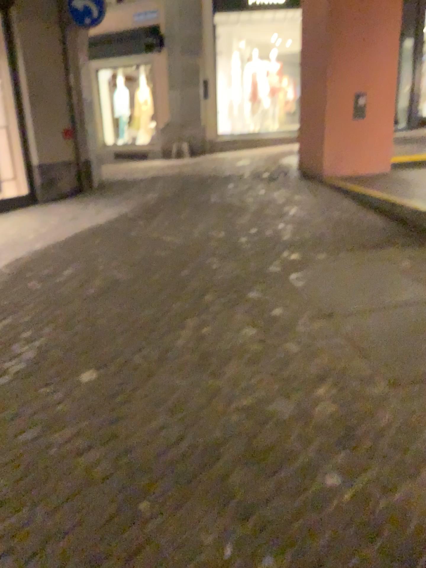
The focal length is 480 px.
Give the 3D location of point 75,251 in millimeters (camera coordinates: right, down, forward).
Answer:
(-1327, -263, 4641)

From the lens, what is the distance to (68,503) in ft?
5.43

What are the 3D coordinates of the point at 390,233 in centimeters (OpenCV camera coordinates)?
(154, -39, 412)

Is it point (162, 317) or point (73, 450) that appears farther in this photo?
point (162, 317)

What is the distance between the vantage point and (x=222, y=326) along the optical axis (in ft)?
9.34

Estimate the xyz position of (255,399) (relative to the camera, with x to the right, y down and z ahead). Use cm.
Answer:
(19, 54, 213)

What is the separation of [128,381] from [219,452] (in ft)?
2.32

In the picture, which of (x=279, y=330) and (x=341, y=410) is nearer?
(x=341, y=410)

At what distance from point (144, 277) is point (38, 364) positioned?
4.20ft

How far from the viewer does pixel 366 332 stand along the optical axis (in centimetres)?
259

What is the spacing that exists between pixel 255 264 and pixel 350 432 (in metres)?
2.03

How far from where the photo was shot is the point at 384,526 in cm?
146

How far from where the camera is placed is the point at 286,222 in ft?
15.5

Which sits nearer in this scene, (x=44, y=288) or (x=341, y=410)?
(x=341, y=410)

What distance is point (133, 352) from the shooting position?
2.63m

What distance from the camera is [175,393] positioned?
2.24m

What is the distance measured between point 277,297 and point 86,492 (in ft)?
5.92

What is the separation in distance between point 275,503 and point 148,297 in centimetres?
200

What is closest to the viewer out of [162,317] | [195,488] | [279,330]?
[195,488]

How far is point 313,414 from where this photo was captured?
199 centimetres

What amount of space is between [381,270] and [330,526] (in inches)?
87.2

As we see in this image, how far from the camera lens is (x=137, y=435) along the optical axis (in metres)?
1.97

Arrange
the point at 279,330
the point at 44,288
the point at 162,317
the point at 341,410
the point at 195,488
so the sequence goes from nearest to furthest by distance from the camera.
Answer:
the point at 195,488, the point at 341,410, the point at 279,330, the point at 162,317, the point at 44,288
